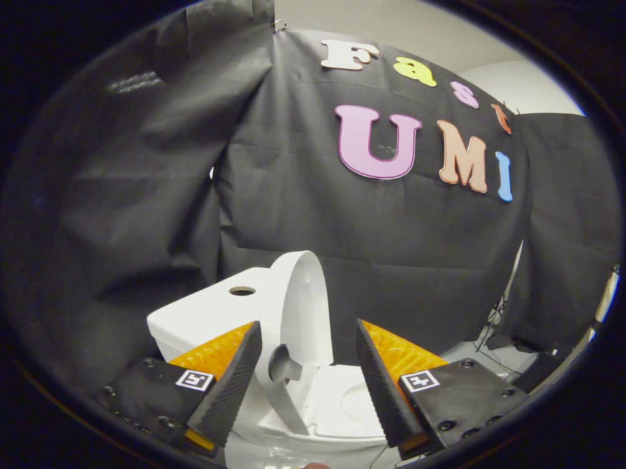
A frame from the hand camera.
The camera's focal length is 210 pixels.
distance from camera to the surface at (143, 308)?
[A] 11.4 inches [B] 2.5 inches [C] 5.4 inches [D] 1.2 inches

A

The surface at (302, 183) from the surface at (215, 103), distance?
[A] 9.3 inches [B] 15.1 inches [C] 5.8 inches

B

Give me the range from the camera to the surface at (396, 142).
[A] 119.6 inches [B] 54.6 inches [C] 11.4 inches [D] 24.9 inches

D

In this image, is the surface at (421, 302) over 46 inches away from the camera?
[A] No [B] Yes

A

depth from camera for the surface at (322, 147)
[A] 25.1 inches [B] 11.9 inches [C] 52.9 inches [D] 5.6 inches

A

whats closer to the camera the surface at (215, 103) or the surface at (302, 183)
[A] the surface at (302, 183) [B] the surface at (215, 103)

B

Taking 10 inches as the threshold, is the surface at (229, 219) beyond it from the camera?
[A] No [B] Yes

B

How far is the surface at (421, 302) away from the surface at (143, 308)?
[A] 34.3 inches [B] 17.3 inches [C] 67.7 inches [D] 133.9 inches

A

